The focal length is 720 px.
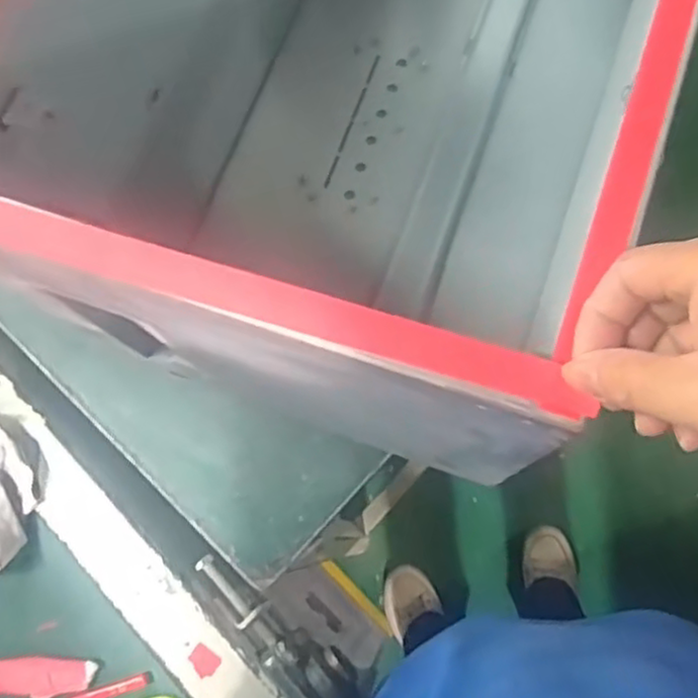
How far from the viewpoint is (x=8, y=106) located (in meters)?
0.379

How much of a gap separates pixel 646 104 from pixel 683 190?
4.905 ft

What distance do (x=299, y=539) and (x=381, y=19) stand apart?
0.475 meters

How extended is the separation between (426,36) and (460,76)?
77 mm

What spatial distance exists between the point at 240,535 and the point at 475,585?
2.479ft

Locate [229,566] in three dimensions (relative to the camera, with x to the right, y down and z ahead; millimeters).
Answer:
(-86, 166, 569)

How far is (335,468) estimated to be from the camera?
556 millimetres

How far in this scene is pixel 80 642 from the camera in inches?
22.06

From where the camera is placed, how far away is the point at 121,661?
54.7cm

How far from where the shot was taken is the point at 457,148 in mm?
609

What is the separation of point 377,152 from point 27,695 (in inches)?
19.53

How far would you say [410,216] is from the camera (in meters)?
0.600

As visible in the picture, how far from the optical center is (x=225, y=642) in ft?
1.765

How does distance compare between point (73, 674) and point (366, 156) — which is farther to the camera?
point (366, 156)

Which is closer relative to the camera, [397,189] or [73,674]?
[73,674]

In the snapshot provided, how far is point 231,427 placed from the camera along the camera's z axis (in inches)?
23.08

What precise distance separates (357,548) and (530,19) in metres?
0.890

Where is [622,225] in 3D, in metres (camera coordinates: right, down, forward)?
(0.109, -0.049, 0.272)

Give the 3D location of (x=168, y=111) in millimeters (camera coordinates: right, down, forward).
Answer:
(-122, -168, 523)

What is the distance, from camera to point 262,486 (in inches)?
22.61
